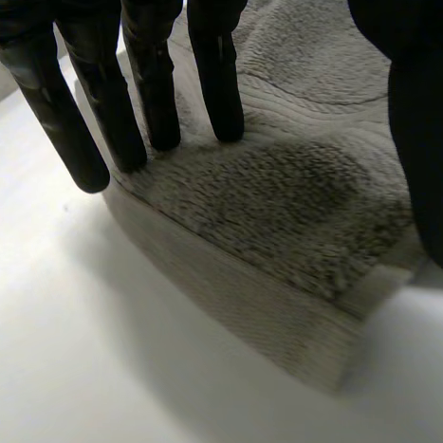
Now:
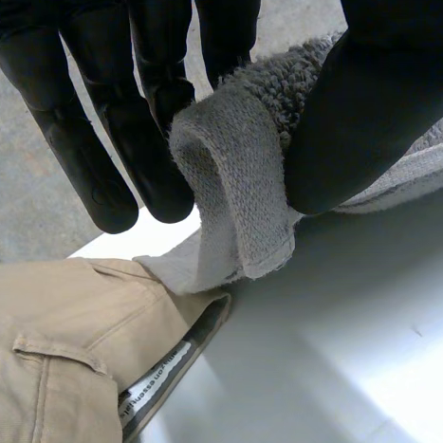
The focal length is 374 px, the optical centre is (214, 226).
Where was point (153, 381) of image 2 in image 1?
out of view
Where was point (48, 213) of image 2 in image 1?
out of view
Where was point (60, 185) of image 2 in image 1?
out of view
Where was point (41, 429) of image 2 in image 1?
out of view
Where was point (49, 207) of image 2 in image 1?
out of view
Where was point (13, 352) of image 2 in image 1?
out of view
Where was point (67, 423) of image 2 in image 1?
out of view
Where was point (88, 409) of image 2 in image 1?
out of view
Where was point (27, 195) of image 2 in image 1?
out of view
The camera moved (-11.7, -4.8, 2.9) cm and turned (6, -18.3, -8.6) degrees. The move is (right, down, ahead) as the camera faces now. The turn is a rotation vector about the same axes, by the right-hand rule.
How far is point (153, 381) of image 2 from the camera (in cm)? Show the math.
Same point in image 1: out of view, so can't triangulate
Depth ≈ 24.5 cm
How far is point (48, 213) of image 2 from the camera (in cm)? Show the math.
Same point in image 1: out of view, so can't triangulate
Depth ≈ 59.6 cm
